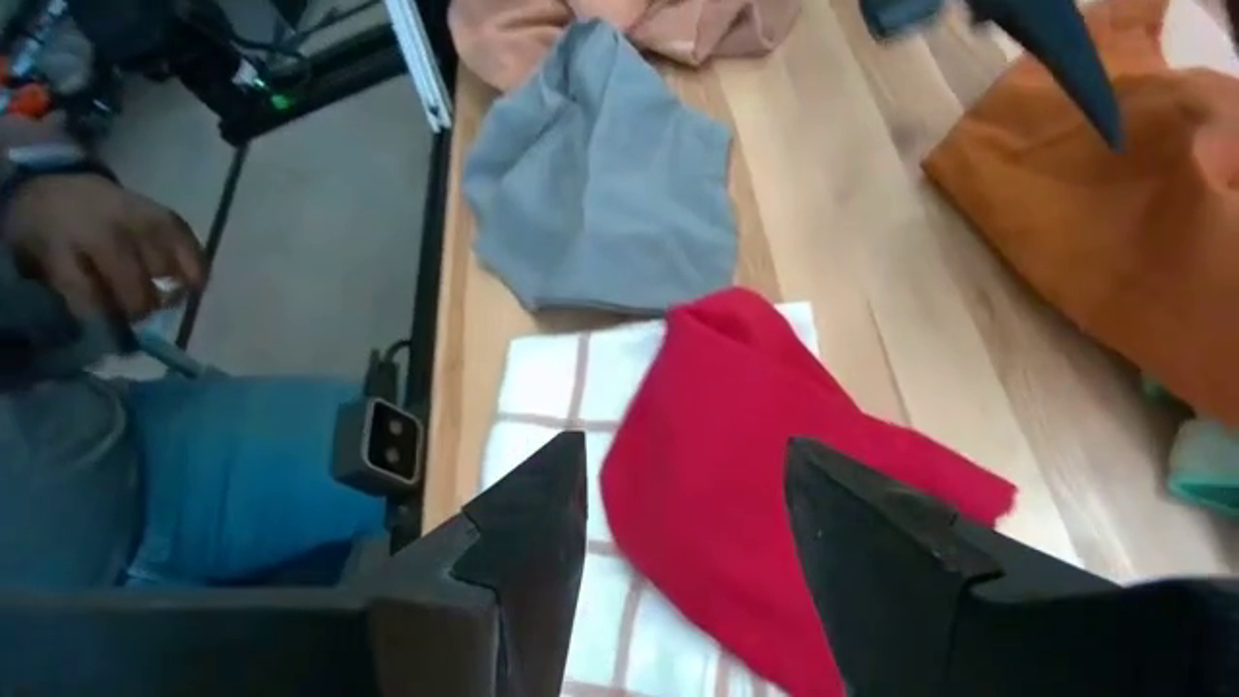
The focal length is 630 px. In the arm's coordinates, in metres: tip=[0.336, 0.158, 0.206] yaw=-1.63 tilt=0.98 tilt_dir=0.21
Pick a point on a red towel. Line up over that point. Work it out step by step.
Red towel: pixel (738, 393)
Spot straight below the gripper: (830, 634)
Gap right in the picture ~ -0.017 m
Gap up in the picture ~ 0.088 m
Picture right, in the arm's axes = (cos(yaw), sin(yaw)) = (cos(-1.63), sin(-1.63)) = (-0.059, -0.998)
Picture up, in the arm's axes = (-sin(yaw), cos(yaw)) = (0.998, -0.059)
Move = gap right * picture right + gap up * picture up = -0.017 * (-0.059, -0.998) + 0.088 * (0.998, -0.059) = (0.089, 0.012) m
New position = tip + move = (0.336, 0.158) + (0.089, 0.012) = (0.425, 0.170) m
Length of the move = sqrt(0.089**2 + 0.012**2) = 0.090 m
Lined up to begin with (within 0.02 m)? 0.090 >= 0.02, so no
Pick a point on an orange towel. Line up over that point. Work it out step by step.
Orange towel: pixel (1112, 225)
Spot straight below the gripper: (830, 634)
Gap right in the picture ~ 0.153 m
Gap up in the picture ~ 0.156 m
Picture right, in the arm's axes = (cos(yaw), sin(yaw)) = (cos(-1.63), sin(-1.63)) = (-0.059, -0.998)
Picture up, in the arm's axes = (-sin(yaw), cos(yaw)) = (0.998, -0.059)
Move = gap right * picture right + gap up * picture up = 0.153 * (-0.059, -0.998) + 0.156 * (0.998, -0.059) = (0.147, -0.162) m
New position = tip + move = (0.336, 0.158) + (0.147, -0.162) = (0.483, -0.004) m
Length of the move = sqrt(0.147**2 + (-0.162)**2) = 0.219 m
Lined up to begin with (within 0.02 m)? 0.219 >= 0.02, so no
